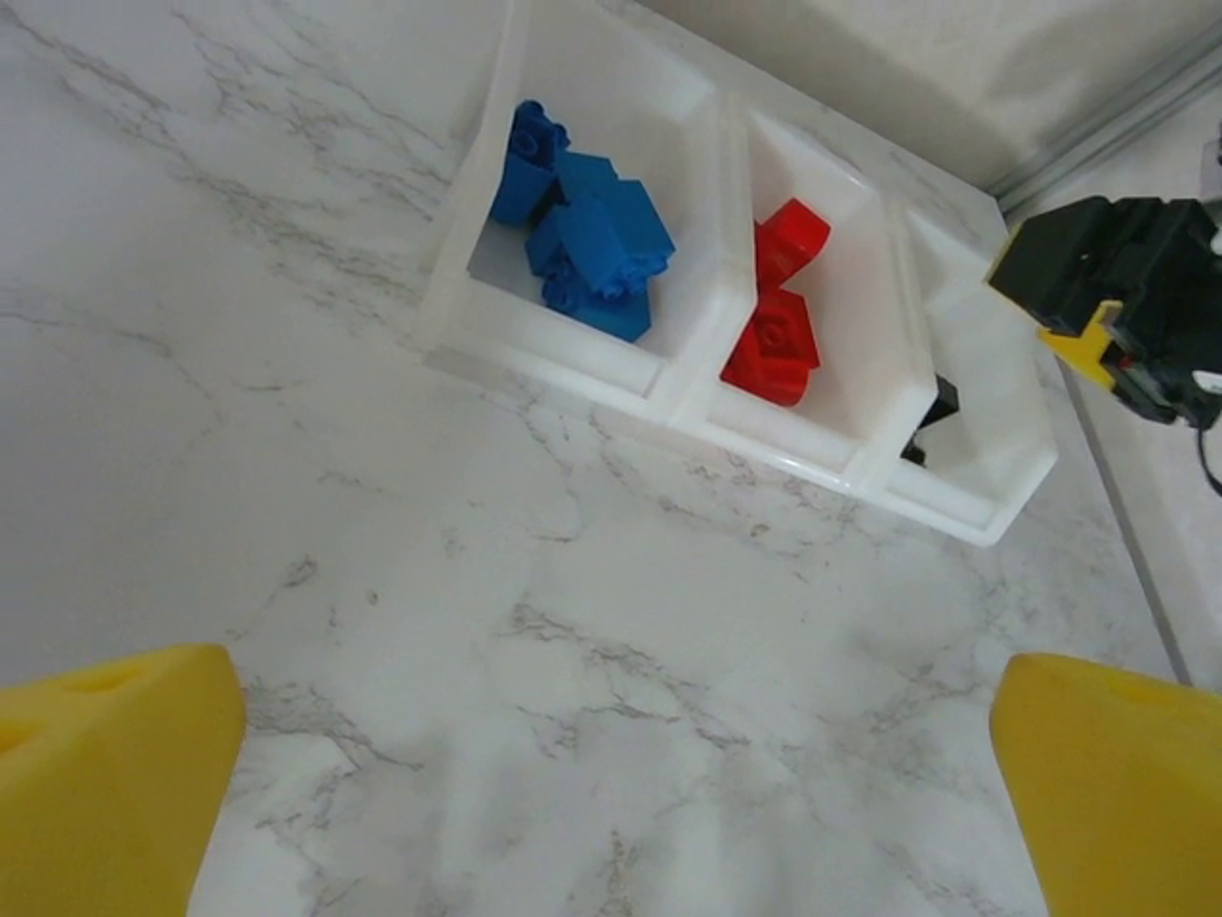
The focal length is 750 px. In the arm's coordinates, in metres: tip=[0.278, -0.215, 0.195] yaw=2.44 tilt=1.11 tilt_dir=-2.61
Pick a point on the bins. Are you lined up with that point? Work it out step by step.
Bins: at (554, 363)
Going straight down, the gripper lands at: (290, 781)
Gap right in the image ≈ 0.066 m
Gap up in the image ≈ 0.163 m
Image right, in the arm's axes = (cos(yaw), sin(yaw)) = (cos(2.44), sin(2.44)) = (-0.764, 0.645)
Image up, in the arm's axes = (-sin(yaw), cos(yaw)) = (-0.645, -0.764)
Move = gap right · image right + gap up · image up = 0.066 · (-0.764, 0.645) + 0.163 · (-0.645, -0.764) = (-0.156, -0.082) m
Target = tip + move = (0.278, -0.215) + (-0.156, -0.082) = (0.122, -0.297) m
Distance to move = √((-0.156)² + (-0.082)²) = 0.176 m
Lined up (within 0.02 m)? 0.176 ≥ 0.02, so no
